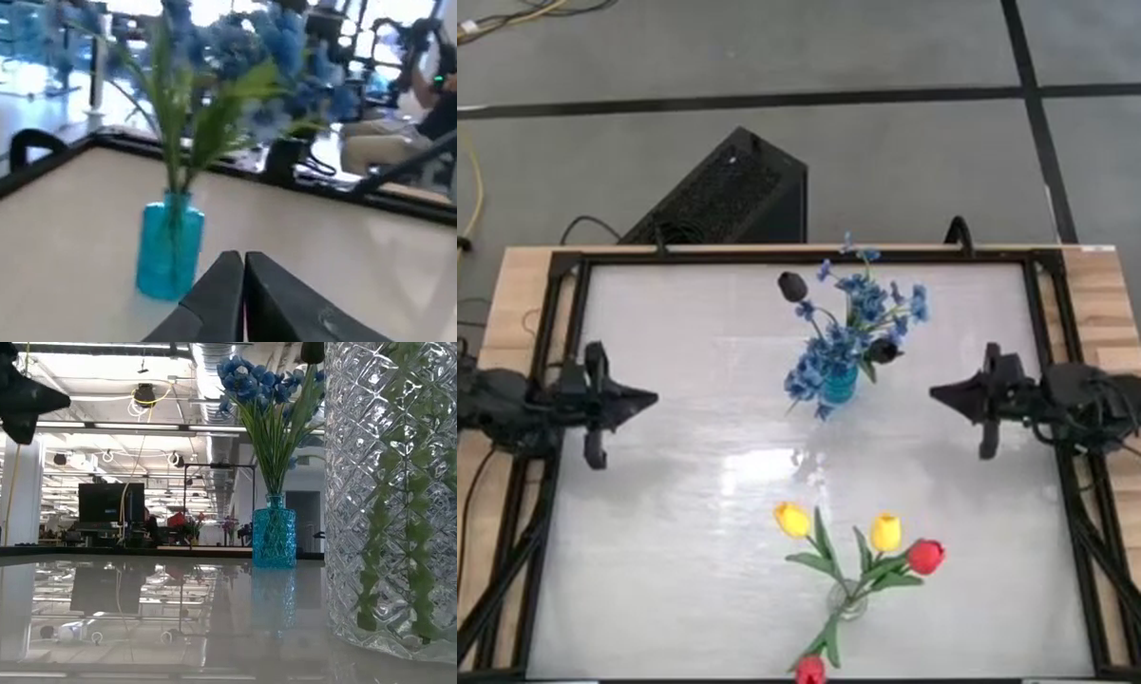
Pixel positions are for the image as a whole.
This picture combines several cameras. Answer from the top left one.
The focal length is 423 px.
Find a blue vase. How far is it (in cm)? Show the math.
Location: (169, 247)
Endpoints: (164, 299), (175, 195)
Size in pixels = sqrt((175 - 164)^2 + (299 - 195)^2) = 105 px
Physical size ≈ 10.9 cm
Distance = focal length * physical size / size in pixels = 423 * 10.9 / 105 = 43.9 cm
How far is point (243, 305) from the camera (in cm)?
8.2
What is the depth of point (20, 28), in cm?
449.6
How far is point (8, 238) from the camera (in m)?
0.49
